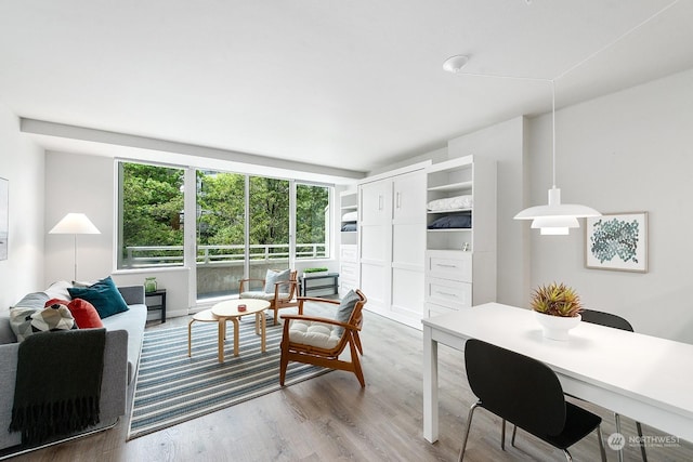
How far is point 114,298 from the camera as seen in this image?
305 cm

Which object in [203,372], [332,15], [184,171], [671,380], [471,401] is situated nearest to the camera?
[671,380]

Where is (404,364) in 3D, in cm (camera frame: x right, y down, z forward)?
(58, 133, 285)

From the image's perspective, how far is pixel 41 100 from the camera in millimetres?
2643

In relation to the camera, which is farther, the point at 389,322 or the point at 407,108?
the point at 389,322

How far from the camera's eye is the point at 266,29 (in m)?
1.76

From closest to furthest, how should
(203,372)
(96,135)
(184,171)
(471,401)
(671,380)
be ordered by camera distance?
1. (671,380)
2. (471,401)
3. (203,372)
4. (96,135)
5. (184,171)

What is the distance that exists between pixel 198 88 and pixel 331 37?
134 centimetres

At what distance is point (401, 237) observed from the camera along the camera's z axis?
4.23m

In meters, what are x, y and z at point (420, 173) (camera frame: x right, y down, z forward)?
(1.01, -0.78, 3.89)

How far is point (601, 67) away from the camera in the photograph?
2186 millimetres

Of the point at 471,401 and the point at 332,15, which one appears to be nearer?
the point at 332,15

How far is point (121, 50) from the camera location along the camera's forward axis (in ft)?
6.35

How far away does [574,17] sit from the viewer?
1655mm

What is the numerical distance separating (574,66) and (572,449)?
8.64 ft

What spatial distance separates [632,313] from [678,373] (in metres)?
1.83

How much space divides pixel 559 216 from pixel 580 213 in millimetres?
117

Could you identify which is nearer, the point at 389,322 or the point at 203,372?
the point at 203,372

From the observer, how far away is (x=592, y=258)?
2729 millimetres

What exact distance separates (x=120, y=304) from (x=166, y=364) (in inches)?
35.6

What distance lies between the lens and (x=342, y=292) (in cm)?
557

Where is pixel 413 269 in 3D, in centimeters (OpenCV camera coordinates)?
(94, 55, 400)

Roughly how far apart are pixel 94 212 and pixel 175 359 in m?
2.57
